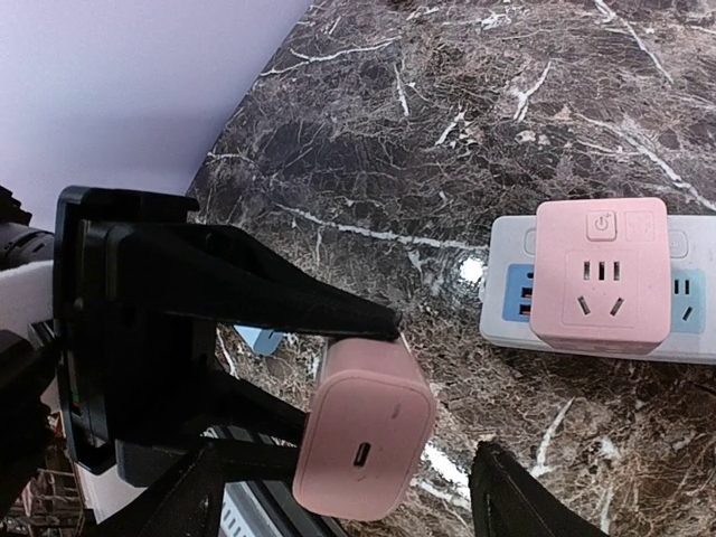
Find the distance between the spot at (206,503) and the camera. 8.0 centimeters
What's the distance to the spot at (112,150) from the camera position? 53.0 centimeters
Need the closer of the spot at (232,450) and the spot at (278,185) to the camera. The spot at (232,450)
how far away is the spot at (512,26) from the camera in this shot 29.8 centimeters
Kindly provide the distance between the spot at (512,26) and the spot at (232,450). 40.1 centimeters
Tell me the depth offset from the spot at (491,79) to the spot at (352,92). 11.1 centimeters
